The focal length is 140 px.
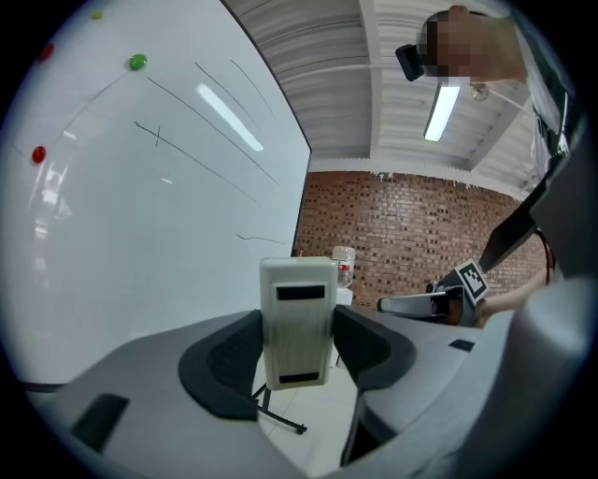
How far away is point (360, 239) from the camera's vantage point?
6.037 ft

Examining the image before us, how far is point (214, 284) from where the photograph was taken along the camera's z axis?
317mm

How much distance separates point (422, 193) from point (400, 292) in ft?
4.72

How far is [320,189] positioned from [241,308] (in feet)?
6.85

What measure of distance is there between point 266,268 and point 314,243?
77.33 inches

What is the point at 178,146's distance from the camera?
19.5 centimetres

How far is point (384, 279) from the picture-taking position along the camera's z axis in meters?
1.63

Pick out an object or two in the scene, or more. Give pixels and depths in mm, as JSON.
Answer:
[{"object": "eraser", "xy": [299, 321], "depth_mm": 87}]

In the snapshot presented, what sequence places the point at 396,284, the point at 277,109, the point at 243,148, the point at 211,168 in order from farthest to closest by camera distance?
the point at 396,284
the point at 277,109
the point at 243,148
the point at 211,168

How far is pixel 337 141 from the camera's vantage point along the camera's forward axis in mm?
2068

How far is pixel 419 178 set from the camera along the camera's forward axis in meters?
1.67

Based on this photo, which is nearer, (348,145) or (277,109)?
(277,109)

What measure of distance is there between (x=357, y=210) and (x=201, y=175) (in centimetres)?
198.5

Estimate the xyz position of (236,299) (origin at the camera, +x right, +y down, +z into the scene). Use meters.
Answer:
(-0.191, 0.196, 0.392)

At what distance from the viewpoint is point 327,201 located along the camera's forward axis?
2100 millimetres

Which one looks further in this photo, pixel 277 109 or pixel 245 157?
pixel 277 109

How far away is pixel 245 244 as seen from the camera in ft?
1.34

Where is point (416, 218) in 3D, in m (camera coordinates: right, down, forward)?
(1.605, -0.243, 1.602)
